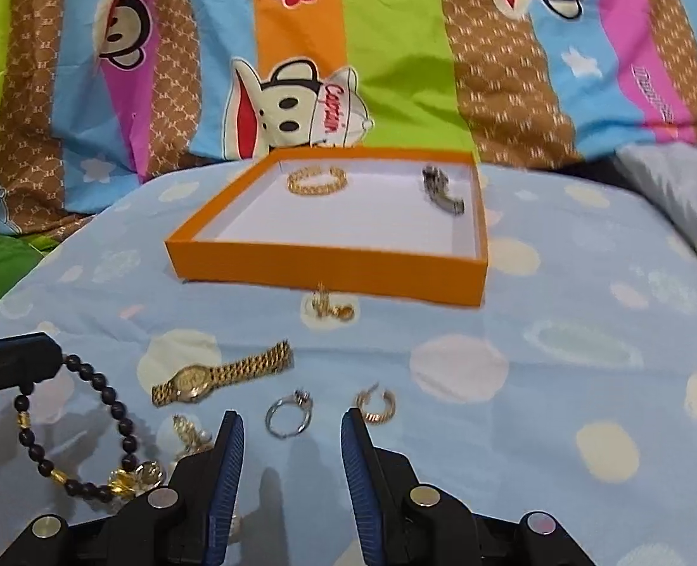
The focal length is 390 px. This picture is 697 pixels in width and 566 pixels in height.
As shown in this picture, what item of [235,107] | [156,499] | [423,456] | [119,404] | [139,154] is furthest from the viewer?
[139,154]

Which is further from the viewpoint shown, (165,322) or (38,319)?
(38,319)

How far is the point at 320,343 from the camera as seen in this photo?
203 millimetres

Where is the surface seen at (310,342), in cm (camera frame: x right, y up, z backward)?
(-2.0, -3.1, -20.4)

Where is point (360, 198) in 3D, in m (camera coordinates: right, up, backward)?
(0.012, 0.076, -0.347)

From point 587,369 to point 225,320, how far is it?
0.205 meters

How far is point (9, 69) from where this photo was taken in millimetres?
373

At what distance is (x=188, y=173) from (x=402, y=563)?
0.518 m

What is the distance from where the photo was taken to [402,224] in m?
0.302

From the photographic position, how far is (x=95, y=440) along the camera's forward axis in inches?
6.17

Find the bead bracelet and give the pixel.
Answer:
(81, 433)

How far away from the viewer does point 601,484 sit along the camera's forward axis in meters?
0.122

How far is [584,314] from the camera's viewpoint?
8.05 inches

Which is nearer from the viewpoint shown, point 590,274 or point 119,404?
point 119,404

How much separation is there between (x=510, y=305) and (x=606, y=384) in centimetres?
7.4

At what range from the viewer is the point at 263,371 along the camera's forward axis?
18.9 centimetres

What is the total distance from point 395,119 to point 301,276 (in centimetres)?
36.6

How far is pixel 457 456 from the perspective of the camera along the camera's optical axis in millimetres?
144
